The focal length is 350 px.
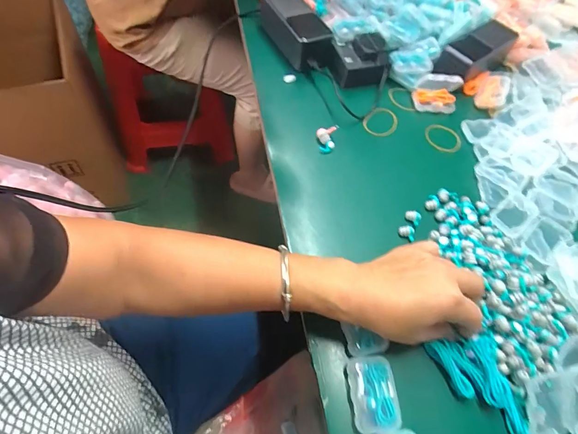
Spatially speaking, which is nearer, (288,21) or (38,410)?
(38,410)

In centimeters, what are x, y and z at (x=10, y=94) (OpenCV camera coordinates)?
(-95.2, -42.0, 119.7)

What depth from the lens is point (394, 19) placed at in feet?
1.684

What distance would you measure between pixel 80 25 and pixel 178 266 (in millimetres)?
1845

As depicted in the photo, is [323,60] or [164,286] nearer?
[164,286]

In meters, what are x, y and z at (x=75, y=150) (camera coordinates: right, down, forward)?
(-0.786, -0.246, 1.290)

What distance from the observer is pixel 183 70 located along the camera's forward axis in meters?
0.813

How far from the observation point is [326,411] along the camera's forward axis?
0.928ft

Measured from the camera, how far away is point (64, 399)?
9.33 inches

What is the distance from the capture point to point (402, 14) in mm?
502

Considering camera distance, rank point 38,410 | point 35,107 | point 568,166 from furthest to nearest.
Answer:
point 35,107
point 568,166
point 38,410

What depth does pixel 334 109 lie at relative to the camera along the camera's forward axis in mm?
453

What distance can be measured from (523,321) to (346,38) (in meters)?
0.391

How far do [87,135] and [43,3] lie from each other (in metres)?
0.406

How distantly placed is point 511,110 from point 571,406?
36.2 centimetres

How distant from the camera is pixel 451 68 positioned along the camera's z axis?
0.471 meters

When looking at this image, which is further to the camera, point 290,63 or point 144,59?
point 144,59

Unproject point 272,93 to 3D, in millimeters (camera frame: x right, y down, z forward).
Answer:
(-23, -176, 496)

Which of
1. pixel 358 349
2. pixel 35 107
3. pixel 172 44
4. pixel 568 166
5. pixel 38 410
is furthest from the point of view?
pixel 35 107

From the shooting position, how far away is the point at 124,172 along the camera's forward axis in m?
1.312

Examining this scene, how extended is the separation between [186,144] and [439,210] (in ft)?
3.306

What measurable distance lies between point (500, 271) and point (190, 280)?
279 millimetres

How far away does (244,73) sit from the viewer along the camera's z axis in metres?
0.790
